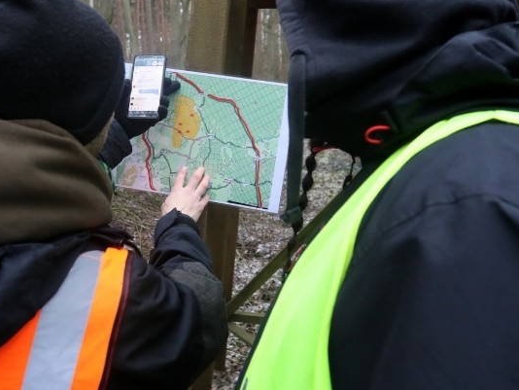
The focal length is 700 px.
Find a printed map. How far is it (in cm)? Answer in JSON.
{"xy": [216, 141], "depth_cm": 160.3}
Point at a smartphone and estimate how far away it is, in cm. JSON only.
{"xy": [147, 86], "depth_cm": 157.9}
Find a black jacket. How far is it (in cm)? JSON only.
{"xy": [22, 265], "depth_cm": 92.4}
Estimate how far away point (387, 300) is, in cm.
70.1
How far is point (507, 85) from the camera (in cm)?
76.0
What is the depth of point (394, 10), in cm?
80.2
